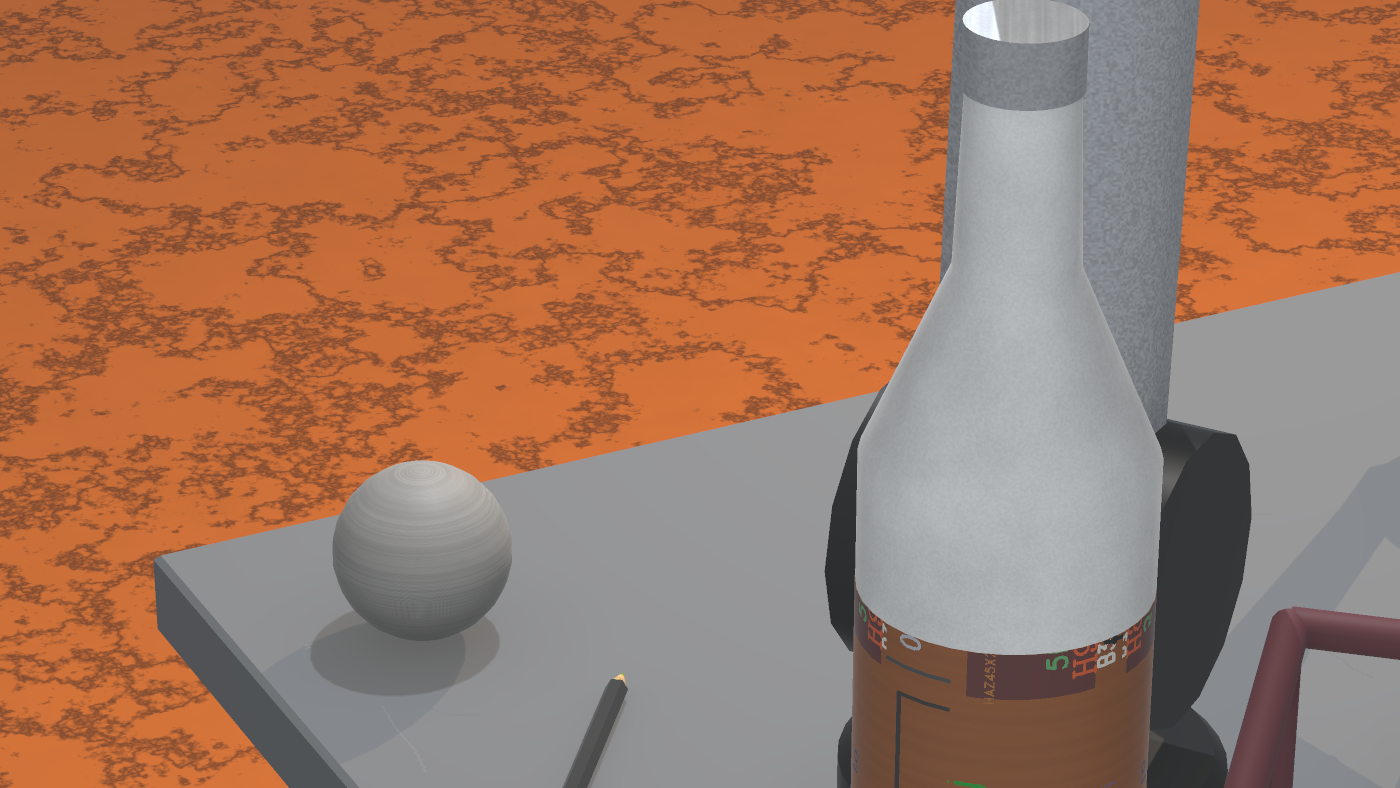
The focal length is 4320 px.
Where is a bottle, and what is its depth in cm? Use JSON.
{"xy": [1009, 469], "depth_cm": 104.0}
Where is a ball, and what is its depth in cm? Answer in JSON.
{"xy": [422, 550], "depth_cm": 133.5}
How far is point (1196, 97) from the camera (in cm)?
376.2
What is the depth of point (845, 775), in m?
1.234
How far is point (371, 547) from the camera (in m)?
1.339
